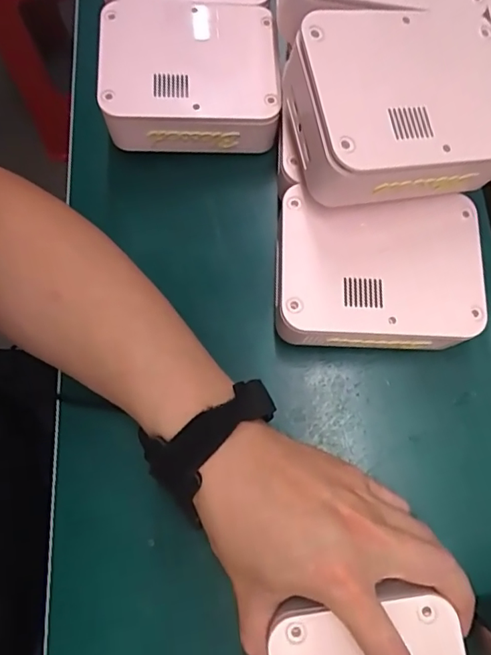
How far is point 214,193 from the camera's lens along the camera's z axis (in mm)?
411

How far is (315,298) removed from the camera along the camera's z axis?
309 mm

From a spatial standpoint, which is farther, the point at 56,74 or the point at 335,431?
the point at 56,74

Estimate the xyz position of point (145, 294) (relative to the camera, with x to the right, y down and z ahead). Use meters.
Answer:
(-0.060, -0.020, 0.316)

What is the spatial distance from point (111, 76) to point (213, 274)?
156mm

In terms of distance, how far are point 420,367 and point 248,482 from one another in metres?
0.15

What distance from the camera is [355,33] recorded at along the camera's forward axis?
0.28 m

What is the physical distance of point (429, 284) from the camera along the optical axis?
0.31 metres

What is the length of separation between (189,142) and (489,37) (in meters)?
0.21

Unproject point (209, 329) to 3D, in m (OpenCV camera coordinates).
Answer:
(-0.027, 0.001, 0.394)

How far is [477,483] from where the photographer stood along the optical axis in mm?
332

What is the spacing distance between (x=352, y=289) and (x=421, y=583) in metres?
0.16

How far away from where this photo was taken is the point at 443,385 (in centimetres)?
34.5

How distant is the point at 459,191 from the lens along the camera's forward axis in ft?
1.05

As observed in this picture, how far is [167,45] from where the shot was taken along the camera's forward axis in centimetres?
37.3

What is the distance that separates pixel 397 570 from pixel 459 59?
0.29 metres

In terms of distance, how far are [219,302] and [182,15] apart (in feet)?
0.70

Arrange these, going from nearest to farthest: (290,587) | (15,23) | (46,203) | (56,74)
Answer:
1. (290,587)
2. (46,203)
3. (15,23)
4. (56,74)

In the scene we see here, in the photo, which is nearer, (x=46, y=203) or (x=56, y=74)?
(x=46, y=203)

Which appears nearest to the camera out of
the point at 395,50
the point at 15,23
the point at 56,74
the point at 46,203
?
the point at 395,50

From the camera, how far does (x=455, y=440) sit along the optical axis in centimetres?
33.8

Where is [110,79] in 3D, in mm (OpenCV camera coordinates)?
(-93, -172, 355)
